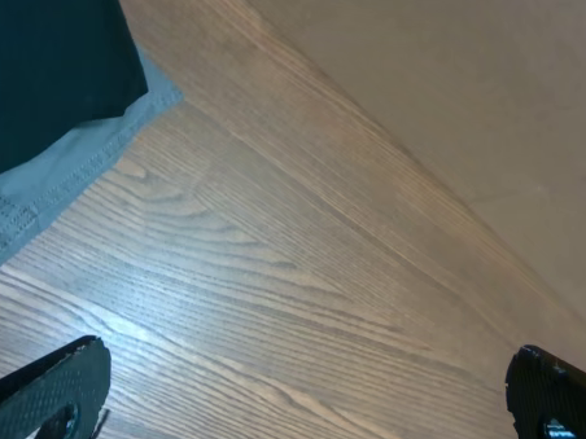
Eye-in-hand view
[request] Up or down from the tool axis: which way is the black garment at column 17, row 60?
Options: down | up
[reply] up
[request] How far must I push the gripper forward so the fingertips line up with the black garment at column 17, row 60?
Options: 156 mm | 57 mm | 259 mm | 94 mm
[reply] 156 mm
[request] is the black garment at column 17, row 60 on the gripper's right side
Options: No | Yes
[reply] No
